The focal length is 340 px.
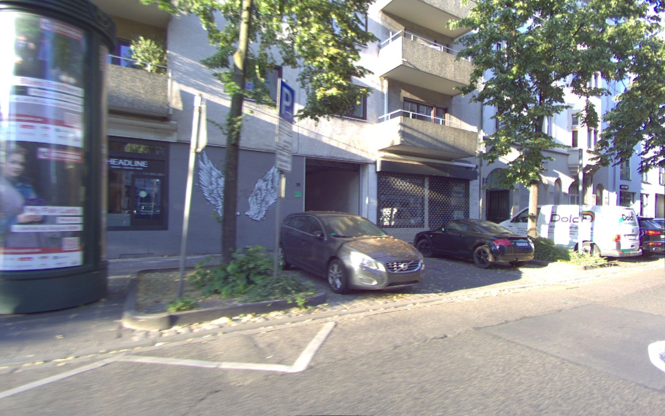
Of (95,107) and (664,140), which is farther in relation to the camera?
(664,140)

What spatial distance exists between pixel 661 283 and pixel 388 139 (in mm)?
9115

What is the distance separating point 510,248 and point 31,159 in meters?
10.2

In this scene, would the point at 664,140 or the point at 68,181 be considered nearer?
the point at 68,181

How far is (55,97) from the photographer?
15.7ft

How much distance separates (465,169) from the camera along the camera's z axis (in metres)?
16.9

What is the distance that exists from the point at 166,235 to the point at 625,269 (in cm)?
1356

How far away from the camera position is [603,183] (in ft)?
83.2

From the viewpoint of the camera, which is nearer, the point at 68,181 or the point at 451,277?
the point at 68,181

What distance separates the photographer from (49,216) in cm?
481

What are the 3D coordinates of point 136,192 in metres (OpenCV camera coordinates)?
(-5.91, -0.50, 10.16)

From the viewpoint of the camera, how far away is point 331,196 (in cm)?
1678

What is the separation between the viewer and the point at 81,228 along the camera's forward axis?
17.0 ft

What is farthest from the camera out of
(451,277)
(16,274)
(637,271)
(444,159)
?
(444,159)

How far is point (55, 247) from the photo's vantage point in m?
4.85

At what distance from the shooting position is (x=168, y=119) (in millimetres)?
10395

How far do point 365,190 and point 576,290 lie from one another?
28.1ft

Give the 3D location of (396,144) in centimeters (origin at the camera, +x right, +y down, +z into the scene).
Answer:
(256, -263, 1410)

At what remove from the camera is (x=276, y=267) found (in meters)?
6.27

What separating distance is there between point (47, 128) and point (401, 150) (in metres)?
12.7

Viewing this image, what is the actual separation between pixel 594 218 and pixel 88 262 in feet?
46.7

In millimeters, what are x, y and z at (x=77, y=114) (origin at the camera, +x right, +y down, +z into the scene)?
(-3854, -1381, 5099)

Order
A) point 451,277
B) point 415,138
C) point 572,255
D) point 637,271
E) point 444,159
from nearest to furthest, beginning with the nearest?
point 451,277 < point 637,271 < point 572,255 < point 415,138 < point 444,159
